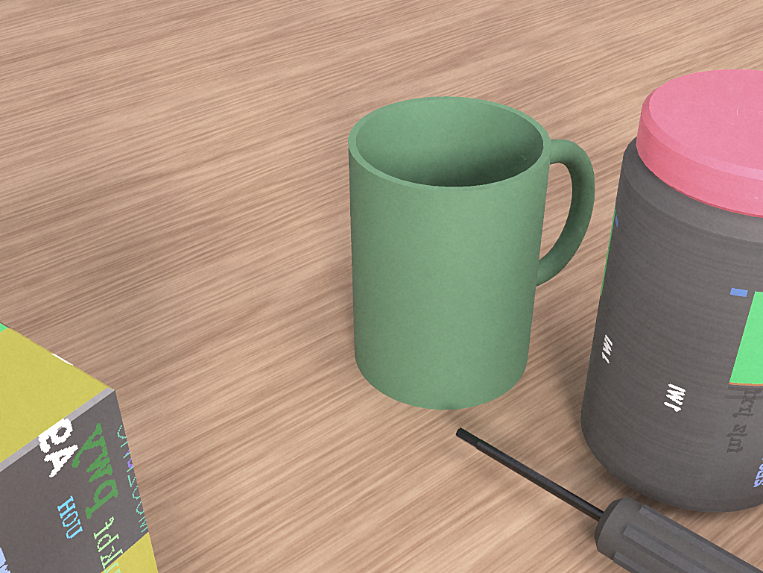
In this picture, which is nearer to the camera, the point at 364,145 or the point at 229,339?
the point at 364,145

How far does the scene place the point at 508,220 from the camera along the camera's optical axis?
0.34 metres

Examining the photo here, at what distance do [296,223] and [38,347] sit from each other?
338 millimetres

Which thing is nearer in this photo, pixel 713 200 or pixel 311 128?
pixel 713 200

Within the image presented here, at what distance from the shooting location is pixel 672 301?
0.959ft

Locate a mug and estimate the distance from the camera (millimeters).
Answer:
[453, 245], 337 millimeters

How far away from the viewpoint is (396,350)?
0.37m

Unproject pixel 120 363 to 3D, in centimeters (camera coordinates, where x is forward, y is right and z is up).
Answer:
(41.0, -11.5, -3.4)

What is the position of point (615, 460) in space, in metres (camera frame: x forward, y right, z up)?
(0.344, 0.086, -0.064)

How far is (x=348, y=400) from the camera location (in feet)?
1.28

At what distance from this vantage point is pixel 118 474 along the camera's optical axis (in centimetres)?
16.7

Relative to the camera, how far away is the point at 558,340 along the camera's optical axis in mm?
421

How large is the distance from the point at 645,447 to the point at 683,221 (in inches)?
3.62

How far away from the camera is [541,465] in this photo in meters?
0.36

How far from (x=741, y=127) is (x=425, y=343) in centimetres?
14.3

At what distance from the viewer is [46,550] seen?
0.522ft

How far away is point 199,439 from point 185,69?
373mm

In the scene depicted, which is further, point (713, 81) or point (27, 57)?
point (27, 57)
